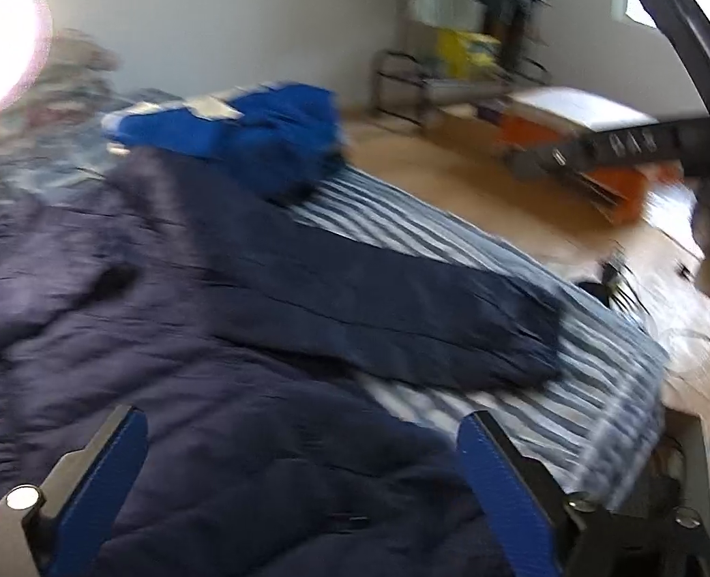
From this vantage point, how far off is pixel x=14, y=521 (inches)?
That's 2.0 inches.
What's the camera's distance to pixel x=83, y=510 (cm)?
It's 6.7 centimeters away.
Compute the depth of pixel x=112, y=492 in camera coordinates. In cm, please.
Roughly 8.2 centimeters.
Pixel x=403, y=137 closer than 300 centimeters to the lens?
Yes.
